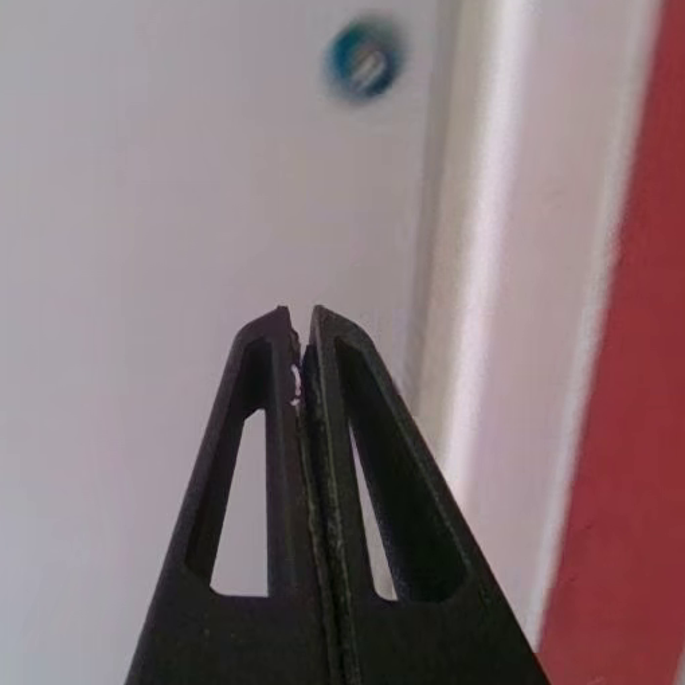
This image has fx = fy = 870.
The true width of the blue round lock is 5 cm.
The camera is separated from the blue round lock by 58 cm.
The z-distance from the camera to the plain white door is 57 cm.
